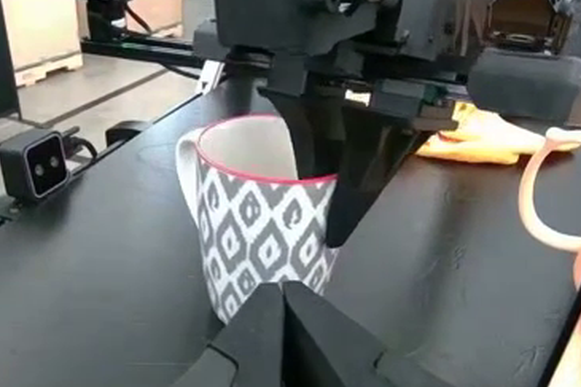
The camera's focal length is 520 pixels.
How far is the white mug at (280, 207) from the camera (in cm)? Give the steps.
Physical size ≈ 7.1 cm
Edge pixels: (198, 228), (329, 196)
Size in pixels = √((329 − 198)² + (228 − 196)²) = 135 px
Depth = focal length × physical size / size in pixels = 520 × 7.1 / 135 = 27.3 cm
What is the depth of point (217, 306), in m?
0.297
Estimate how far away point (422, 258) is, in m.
0.369
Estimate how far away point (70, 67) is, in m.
3.588
